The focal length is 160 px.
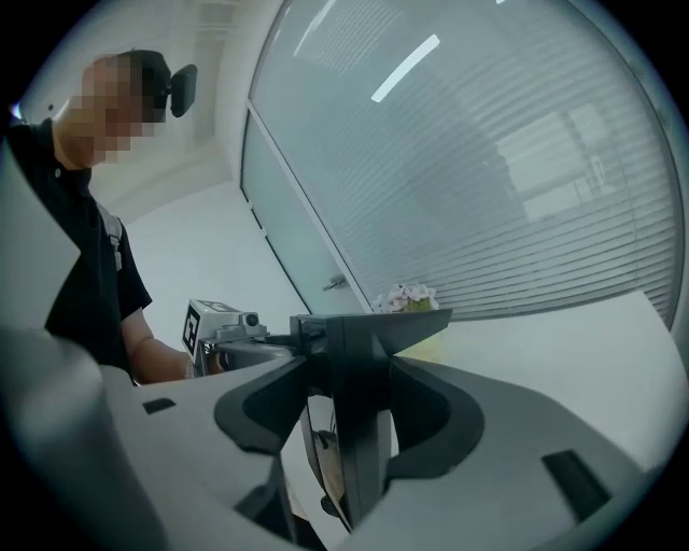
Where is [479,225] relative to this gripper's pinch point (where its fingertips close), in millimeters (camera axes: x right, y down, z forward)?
(333, -172, 215)

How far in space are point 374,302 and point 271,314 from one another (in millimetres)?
1215

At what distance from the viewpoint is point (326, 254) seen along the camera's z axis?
33.05 inches

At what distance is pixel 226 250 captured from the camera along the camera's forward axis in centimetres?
130.5

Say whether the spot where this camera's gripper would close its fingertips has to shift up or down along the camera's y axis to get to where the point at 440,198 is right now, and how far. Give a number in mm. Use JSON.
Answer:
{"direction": "up", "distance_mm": 247}

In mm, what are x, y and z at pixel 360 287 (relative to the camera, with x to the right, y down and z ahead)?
(67, 62, 738)

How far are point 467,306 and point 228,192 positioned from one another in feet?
6.885

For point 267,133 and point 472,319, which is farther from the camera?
point 267,133

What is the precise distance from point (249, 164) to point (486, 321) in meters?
1.719

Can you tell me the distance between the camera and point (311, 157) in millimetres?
589

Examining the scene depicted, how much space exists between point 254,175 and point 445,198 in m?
1.348

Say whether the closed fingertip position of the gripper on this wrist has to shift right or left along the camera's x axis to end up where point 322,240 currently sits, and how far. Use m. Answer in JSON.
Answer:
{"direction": "left", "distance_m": 0.109}

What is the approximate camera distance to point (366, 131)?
0.393 meters

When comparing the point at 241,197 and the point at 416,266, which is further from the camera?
the point at 241,197

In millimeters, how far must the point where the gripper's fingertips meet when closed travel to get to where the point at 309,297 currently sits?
1296

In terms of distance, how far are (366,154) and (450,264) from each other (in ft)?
1.362

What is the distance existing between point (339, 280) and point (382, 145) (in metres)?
0.635

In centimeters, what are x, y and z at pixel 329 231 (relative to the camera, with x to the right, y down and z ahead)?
(-7.1, -19.4, 72.7)

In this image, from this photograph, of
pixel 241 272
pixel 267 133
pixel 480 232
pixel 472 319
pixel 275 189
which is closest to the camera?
pixel 480 232

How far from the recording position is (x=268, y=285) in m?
1.436

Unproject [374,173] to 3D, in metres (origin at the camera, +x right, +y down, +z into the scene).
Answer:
(0.088, -0.311, 0.453)

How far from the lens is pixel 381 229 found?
537mm

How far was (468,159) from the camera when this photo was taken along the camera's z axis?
26.8cm

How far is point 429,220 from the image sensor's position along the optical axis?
0.410 m

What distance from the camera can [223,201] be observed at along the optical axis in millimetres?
1349

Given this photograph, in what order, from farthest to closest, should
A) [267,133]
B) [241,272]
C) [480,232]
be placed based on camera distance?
[241,272], [267,133], [480,232]
